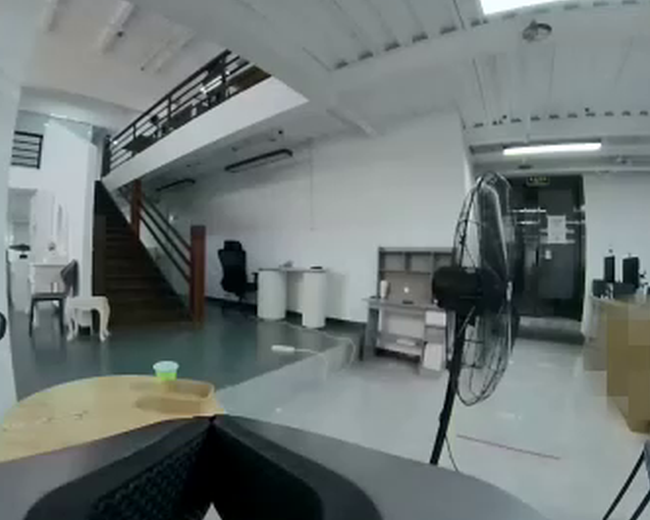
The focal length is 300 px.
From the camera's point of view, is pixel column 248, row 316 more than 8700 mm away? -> No
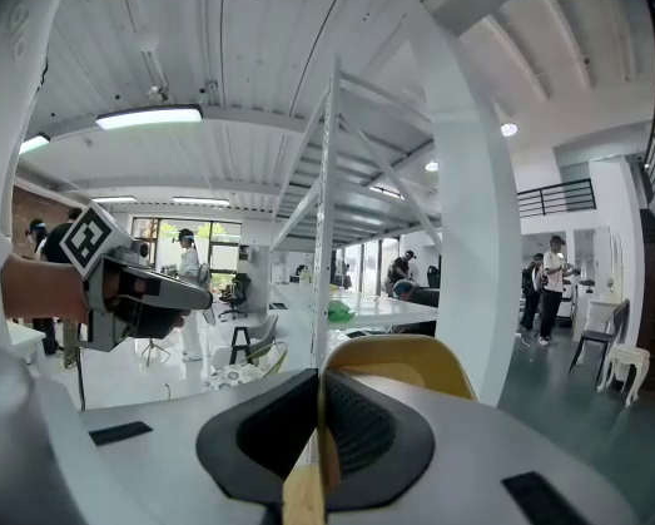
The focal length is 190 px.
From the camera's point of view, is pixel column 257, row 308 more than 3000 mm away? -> Yes
